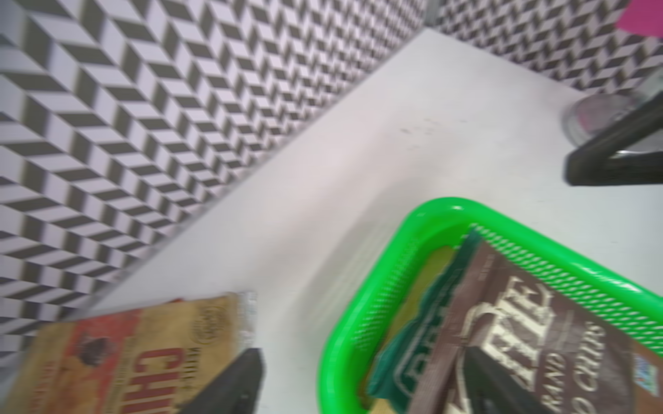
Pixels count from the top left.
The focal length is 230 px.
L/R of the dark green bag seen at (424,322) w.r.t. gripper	right
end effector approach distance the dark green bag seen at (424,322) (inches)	4
